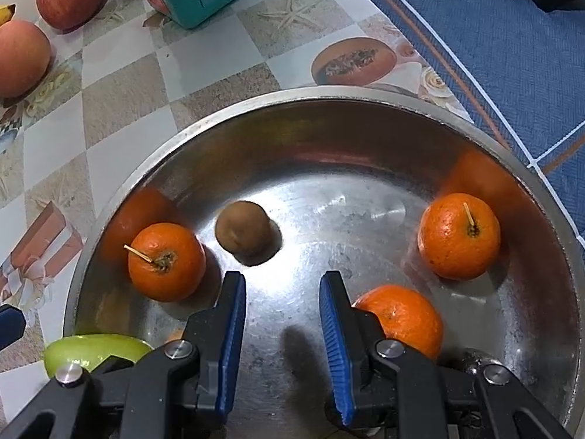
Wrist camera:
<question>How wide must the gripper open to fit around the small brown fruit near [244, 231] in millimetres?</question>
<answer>It measures about 26 millimeters.</answer>
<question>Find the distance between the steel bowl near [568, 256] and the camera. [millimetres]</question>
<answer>109 millimeters from the camera.</answer>
